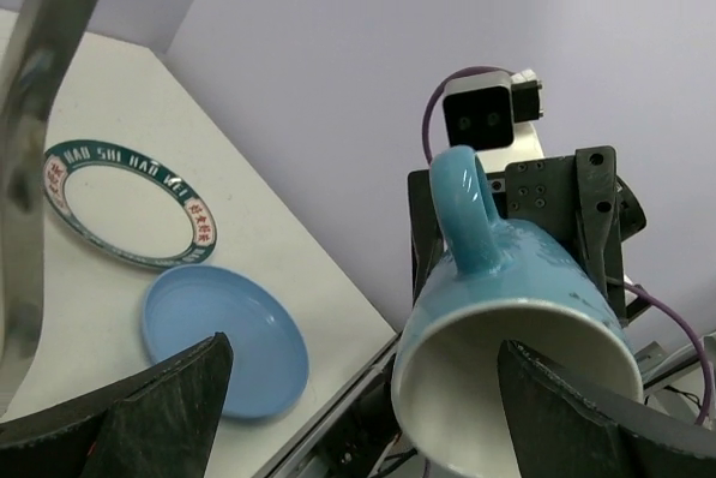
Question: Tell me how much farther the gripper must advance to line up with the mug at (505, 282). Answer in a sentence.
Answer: The approach-axis offset between the TCP and the mug at (505, 282) is 1.8 cm.

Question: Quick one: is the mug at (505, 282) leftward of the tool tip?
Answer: no

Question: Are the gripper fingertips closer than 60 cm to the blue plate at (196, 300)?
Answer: yes

